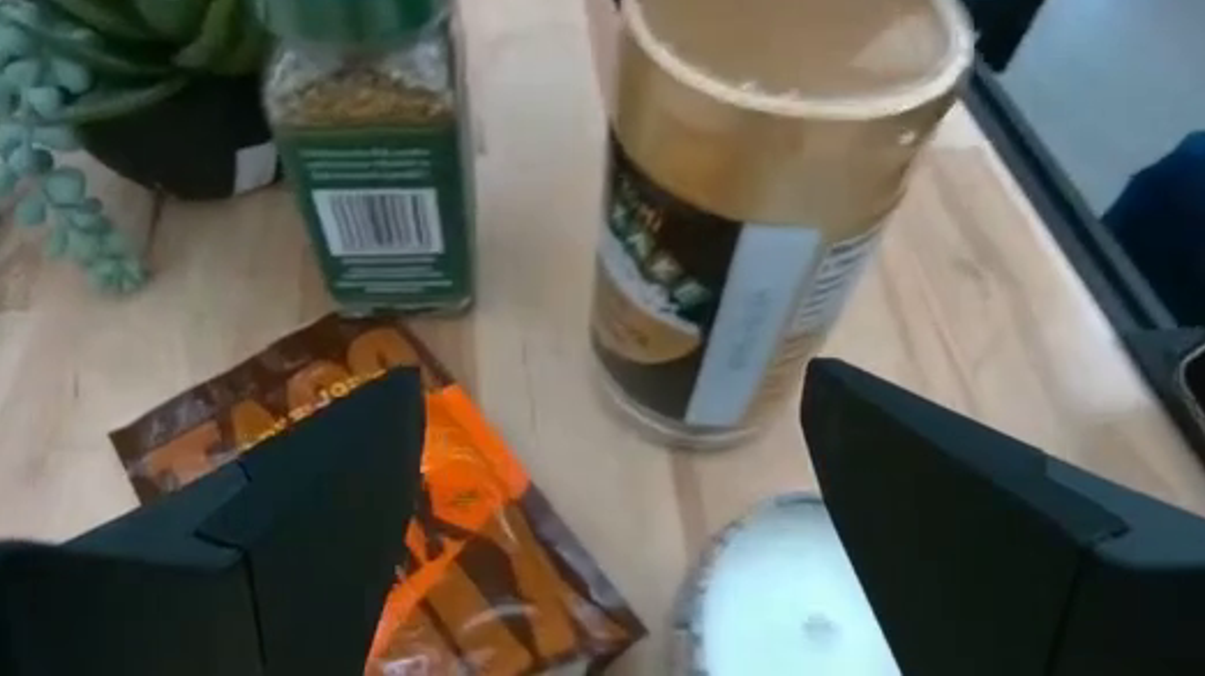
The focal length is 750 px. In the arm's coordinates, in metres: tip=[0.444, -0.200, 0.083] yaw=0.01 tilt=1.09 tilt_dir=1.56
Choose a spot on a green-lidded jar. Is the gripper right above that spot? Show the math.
Green-lidded jar: pixel (358, 86)
Spot straight below the gripper: (592, 567)
Gap right in the image ≈ -0.051 m
Gap up in the image ≈ 0.069 m
Image right, in the arm's axes = (cos(yaw), sin(yaw)) = (cos(0.01), sin(0.01)) = (1.000, 0.010)
Image up, in the arm's axes = (-sin(yaw), cos(yaw)) = (-0.010, 1.000)
Move = gap right · image right + gap up · image up = -0.051 · (1.000, 0.010) + 0.069 · (-0.010, 1.000) = (-0.052, 0.068) m
Goal = tip + move = (0.444, -0.200) + (-0.052, 0.068) = (0.392, -0.132) m
Distance to move = √((-0.052)² + 0.068²) = 0.086 m
Lined up (within 0.02 m)? 0.086 ≥ 0.02, so no
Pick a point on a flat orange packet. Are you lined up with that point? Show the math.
Flat orange packet: pixel (481, 566)
Spot straight below the gripper: (592, 567)
Gap right in the image ≈ -0.023 m
Gap up in the image ≈ -0.003 m
Image right, in the arm's axes = (cos(yaw), sin(yaw)) = (cos(0.01), sin(0.01)) = (1.000, 0.010)
Image up, in the arm's axes = (-sin(yaw), cos(yaw)) = (-0.010, 1.000)
Move = gap right · image right + gap up · image up = -0.023 · (1.000, 0.010) + (-0.003) · (-0.010, 1.000) = (-0.023, -0.003) m
Goal = tip + move = (0.444, -0.200) + (-0.023, -0.003) = (0.421, -0.203) m
Distance to move = √((-0.023)² + (-0.003)²) = 0.023 m
Lined up (within 0.02 m)? 0.023 ≥ 0.02, so no
